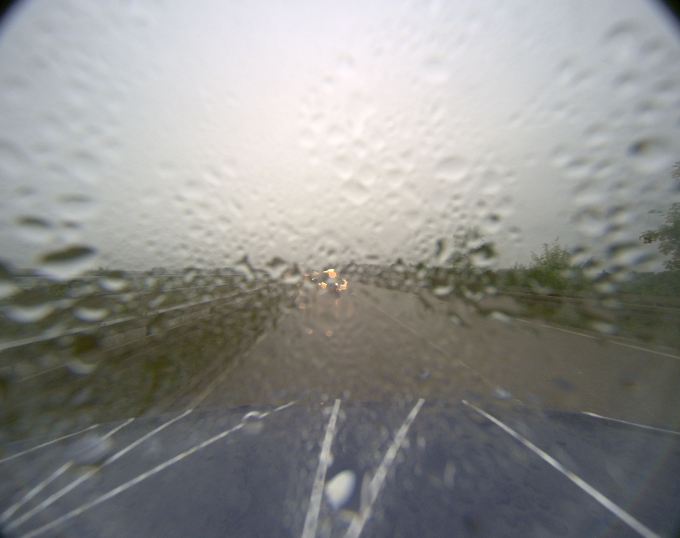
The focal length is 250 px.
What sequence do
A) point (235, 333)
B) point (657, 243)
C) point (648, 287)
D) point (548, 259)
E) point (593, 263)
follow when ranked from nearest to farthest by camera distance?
point (235, 333)
point (657, 243)
point (648, 287)
point (593, 263)
point (548, 259)

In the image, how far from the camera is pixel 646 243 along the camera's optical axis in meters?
6.63

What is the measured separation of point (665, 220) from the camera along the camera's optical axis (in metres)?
7.76

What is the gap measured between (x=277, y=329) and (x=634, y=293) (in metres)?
12.5

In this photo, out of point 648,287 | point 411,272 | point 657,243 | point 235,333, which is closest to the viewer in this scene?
point 235,333

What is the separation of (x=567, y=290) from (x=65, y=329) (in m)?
17.1

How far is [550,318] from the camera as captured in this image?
8005mm

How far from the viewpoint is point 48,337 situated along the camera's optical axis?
5.27 meters

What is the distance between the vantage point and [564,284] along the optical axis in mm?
11234

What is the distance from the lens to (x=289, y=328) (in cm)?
750

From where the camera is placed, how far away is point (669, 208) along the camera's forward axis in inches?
287

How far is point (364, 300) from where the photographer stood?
14.5m

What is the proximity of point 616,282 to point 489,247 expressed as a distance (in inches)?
411

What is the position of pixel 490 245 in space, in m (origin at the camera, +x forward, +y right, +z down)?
(18.98, 11.46, -1.80)

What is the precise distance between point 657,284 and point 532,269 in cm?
634

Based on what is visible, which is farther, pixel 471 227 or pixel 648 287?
pixel 471 227

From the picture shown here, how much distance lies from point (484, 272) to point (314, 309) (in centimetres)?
1502

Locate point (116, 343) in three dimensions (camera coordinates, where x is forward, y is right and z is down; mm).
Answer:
(3079, -2805, 934)

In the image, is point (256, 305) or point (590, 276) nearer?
point (256, 305)

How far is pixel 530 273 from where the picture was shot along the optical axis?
14240 millimetres

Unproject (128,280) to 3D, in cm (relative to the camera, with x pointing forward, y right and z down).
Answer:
(791, -679, 36)

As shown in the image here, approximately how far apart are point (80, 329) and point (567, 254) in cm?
1948

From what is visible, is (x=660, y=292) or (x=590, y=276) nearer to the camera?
(x=660, y=292)
